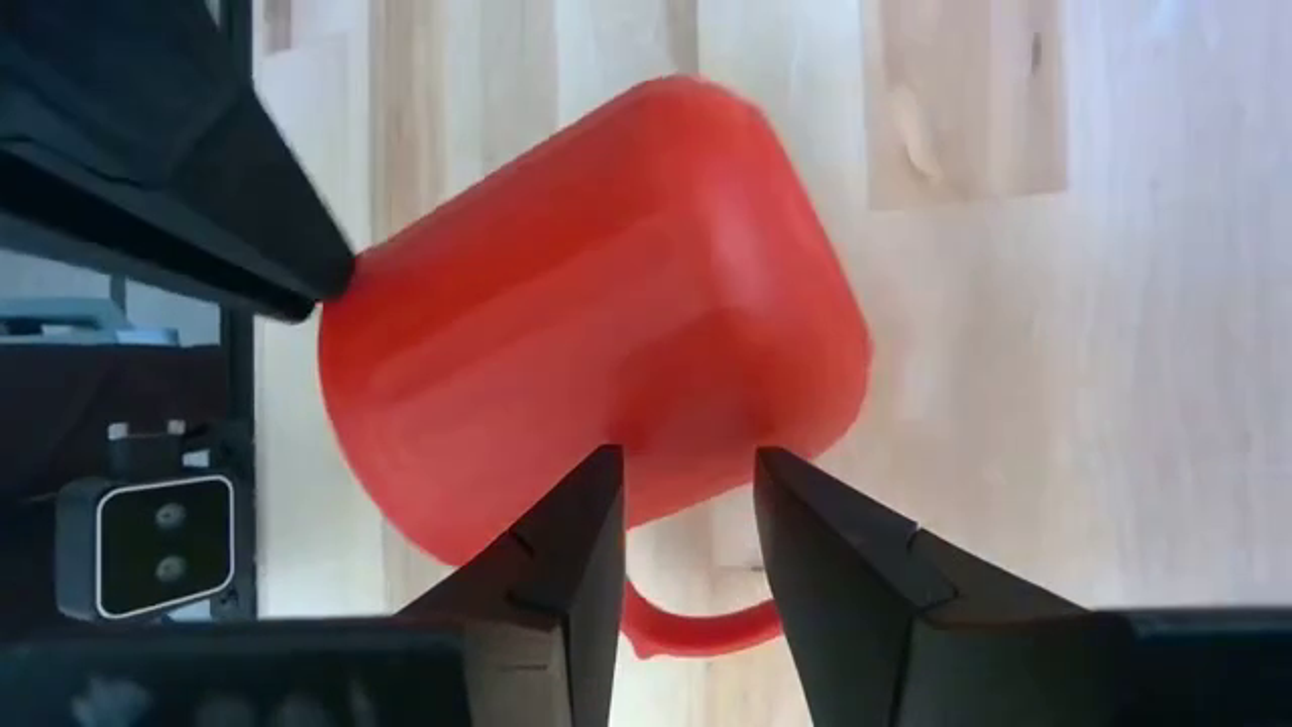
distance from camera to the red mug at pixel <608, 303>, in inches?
4.1
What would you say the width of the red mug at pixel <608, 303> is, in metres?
0.093
